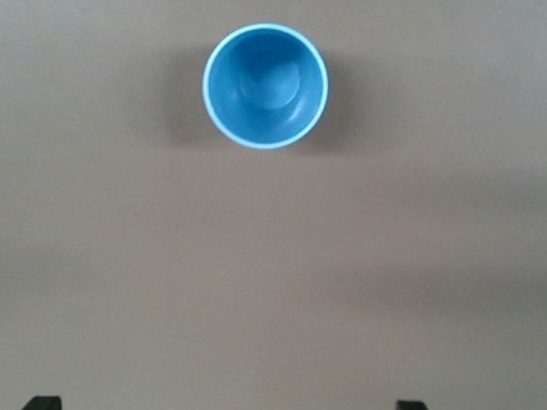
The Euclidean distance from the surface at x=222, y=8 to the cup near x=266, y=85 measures 6.9 centimeters.
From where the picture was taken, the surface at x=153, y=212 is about 48.8 centimeters away.
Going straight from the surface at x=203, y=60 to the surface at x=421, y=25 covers 17.4 centimeters.
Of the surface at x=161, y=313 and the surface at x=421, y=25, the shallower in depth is the surface at x=421, y=25.
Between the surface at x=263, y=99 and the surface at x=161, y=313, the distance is 21.3 centimeters.
